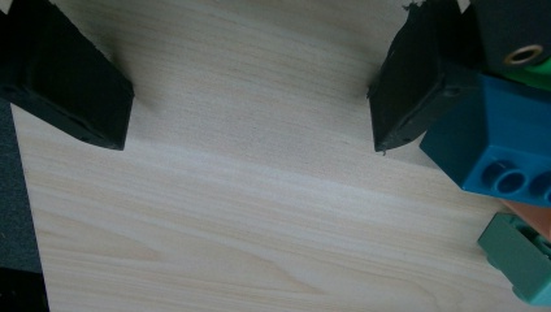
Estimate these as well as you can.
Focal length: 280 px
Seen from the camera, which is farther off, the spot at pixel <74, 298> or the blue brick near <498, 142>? the spot at pixel <74, 298>
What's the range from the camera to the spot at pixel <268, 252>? 0.138m
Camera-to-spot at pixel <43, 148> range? 0.111m
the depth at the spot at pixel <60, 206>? 0.124m
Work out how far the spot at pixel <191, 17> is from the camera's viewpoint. 0.090m
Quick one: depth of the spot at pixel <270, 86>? 0.100m
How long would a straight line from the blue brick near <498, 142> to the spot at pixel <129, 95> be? 0.115m
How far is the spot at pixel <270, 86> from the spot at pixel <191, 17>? 0.034m
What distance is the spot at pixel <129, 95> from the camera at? 0.096m
